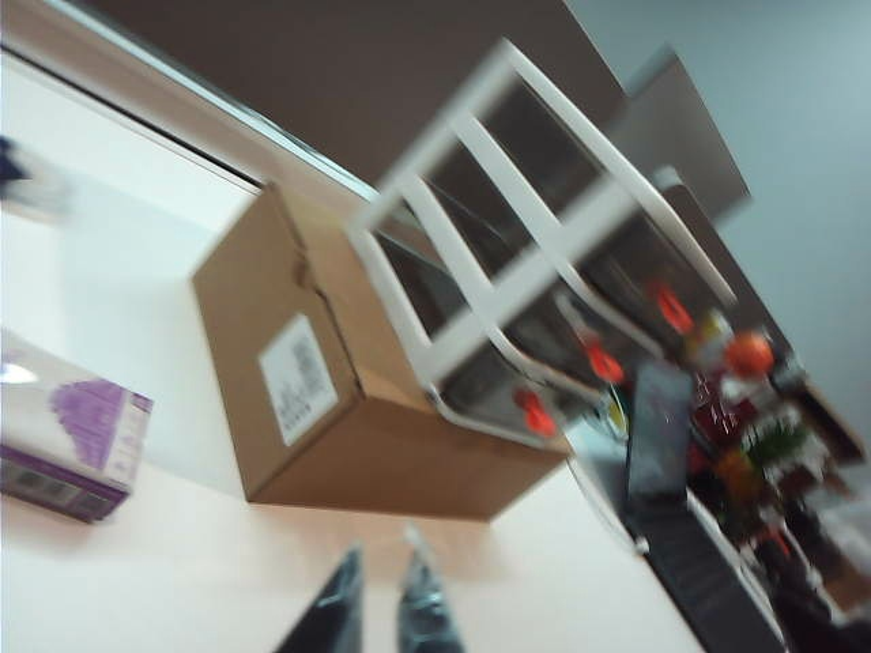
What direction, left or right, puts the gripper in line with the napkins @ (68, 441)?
left
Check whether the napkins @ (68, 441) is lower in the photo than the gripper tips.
no
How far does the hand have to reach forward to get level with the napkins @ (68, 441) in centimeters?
11.5
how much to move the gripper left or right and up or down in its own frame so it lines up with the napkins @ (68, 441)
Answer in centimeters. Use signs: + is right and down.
(-13.2, 6.9)
